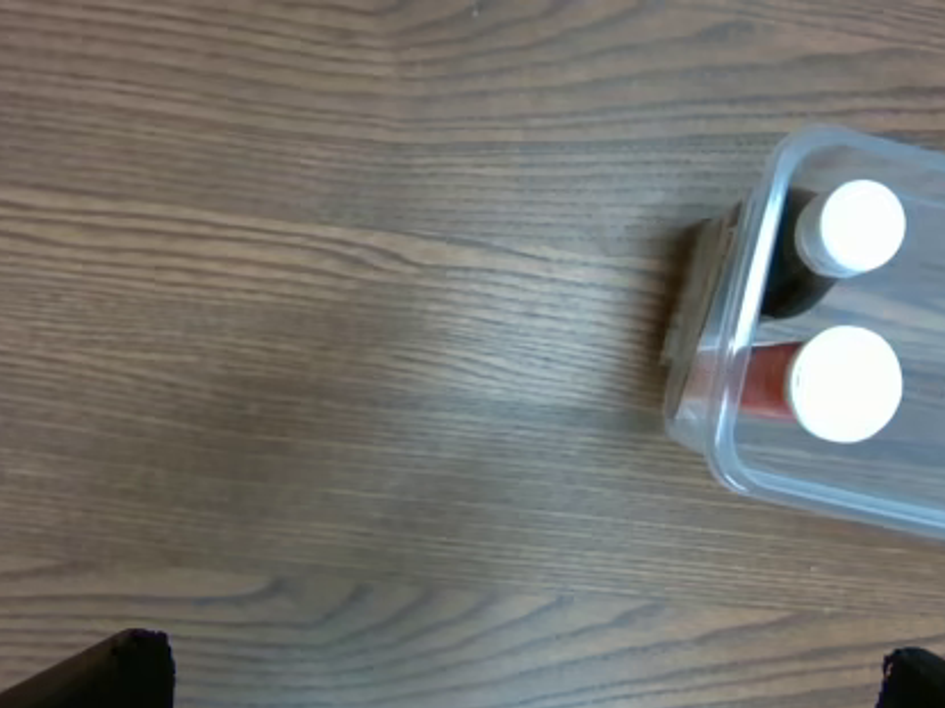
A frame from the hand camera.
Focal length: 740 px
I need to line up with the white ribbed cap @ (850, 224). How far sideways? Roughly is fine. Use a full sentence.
The lateral move that lines the hand up with the white ribbed cap @ (850, 224) is 11 cm right.
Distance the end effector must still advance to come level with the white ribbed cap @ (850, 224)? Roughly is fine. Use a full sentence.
Along the tool axis, the white ribbed cap @ (850, 224) sits beyond the tool tip by 17 cm.
